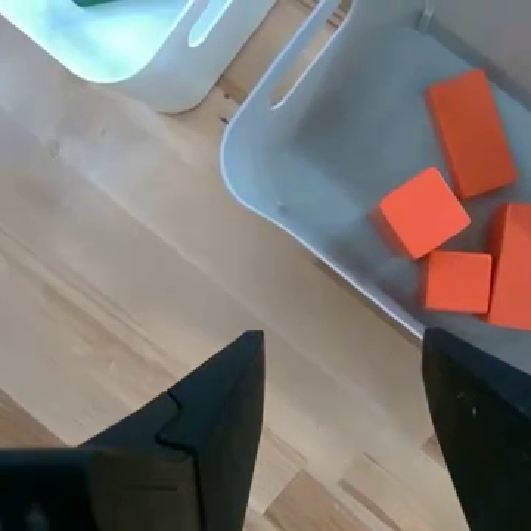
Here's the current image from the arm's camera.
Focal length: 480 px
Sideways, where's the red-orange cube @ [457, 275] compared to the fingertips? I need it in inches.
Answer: Right: 2.5 inches
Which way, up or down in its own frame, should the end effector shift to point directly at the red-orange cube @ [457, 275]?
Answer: Down
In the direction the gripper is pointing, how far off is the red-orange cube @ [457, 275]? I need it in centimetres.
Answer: Approx. 12.0 centimetres
